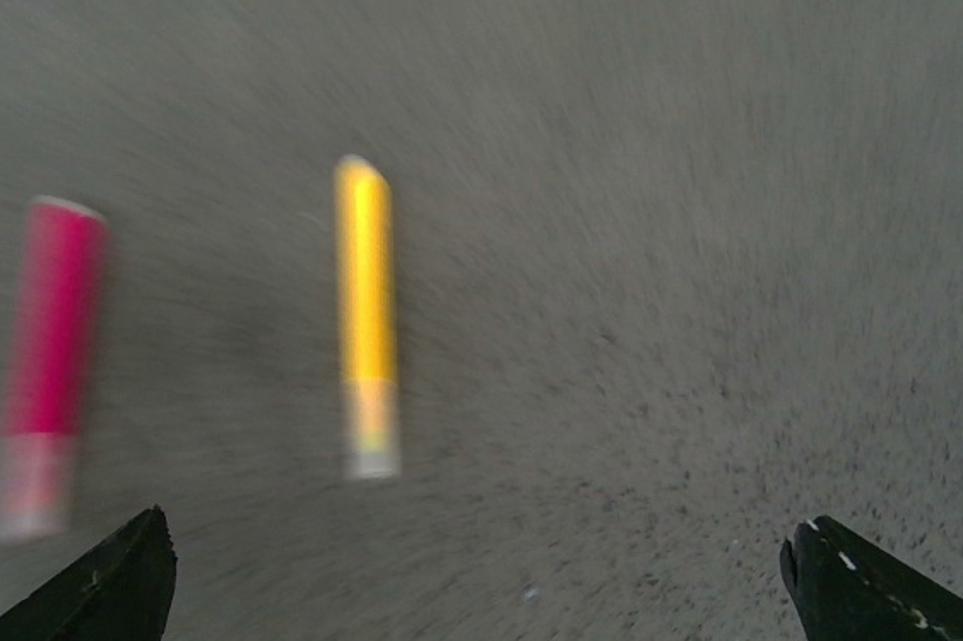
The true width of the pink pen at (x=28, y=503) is 2.7 centimetres.
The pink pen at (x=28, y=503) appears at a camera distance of 24.9 centimetres.
